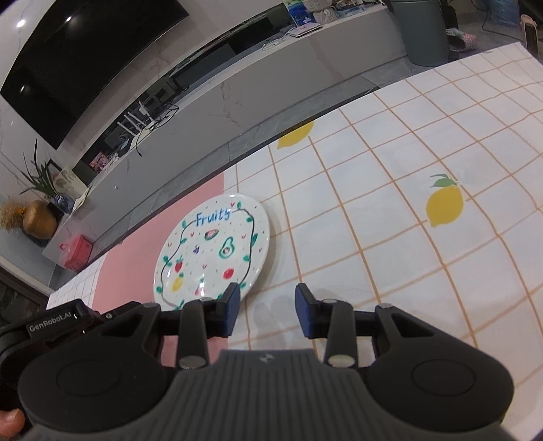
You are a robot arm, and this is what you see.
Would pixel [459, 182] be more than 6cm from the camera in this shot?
Yep

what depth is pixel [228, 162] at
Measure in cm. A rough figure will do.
Estimated at 117cm.

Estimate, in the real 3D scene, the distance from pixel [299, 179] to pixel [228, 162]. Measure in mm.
About 982mm apart.

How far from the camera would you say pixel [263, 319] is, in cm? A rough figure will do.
Roughly 18cm.

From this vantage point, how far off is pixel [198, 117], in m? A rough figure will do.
Roughly 1.15m from the viewpoint.

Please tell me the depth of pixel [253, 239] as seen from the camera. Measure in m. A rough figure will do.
It's 0.22m away.

